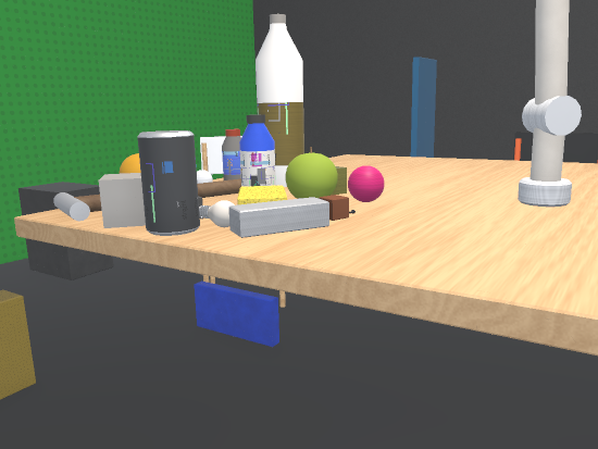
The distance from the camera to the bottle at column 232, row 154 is 105.9 cm.
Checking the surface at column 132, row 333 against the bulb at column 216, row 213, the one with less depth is the bulb at column 216, row 213.
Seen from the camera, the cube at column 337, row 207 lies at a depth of 69.5 cm.
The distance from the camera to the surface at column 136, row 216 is 68.8 cm.
